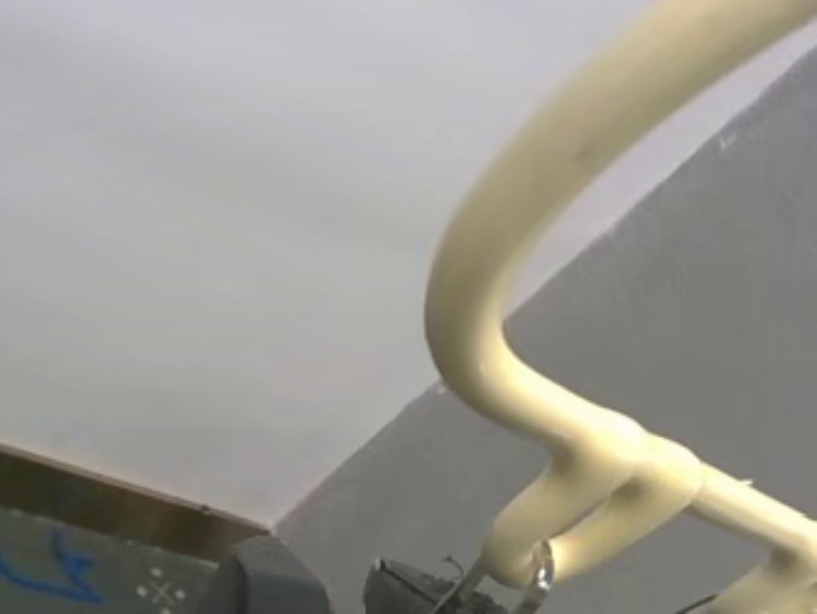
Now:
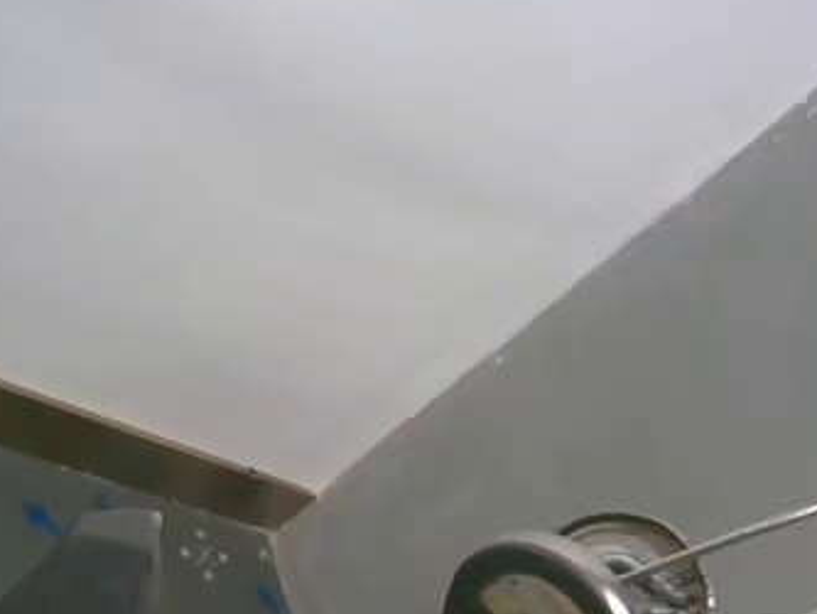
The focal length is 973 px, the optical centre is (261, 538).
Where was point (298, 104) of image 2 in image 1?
[228, 152]
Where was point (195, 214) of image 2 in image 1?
[133, 261]
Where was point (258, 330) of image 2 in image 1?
[203, 370]
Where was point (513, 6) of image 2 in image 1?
[431, 52]
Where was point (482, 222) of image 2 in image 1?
[416, 258]
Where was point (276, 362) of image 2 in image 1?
[222, 400]
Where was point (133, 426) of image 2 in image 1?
[85, 468]
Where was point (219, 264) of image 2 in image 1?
[160, 307]
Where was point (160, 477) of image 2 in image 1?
[114, 518]
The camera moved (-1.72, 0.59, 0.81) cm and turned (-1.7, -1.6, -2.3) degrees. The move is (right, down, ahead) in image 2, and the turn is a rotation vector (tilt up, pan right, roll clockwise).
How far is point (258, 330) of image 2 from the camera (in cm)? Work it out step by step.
Same point in image 1: (203, 370)
Lens distortion: small
With the camera's turn undone = (203, 370) rotated by (1.7, 1.6, 2.3) degrees = (237, 339)
Disparity in x = 237 - 258 = -21 px
Pixels from centre = 237 - 261 = -24 px
Depth = (focal length · move right - pixels from centre · move ahead) / disparity = (973 · (-1.72) - (-24) · 0.81) / (-21) = (-1673.56 - (-19.44)) / (-21) = -1654.12 / (-21) = 78.8 cm
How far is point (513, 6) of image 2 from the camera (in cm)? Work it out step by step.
Same point in image 1: (431, 52)
Lens distortion: too large to triangulate
Depth by eye ≈ 56.9 cm
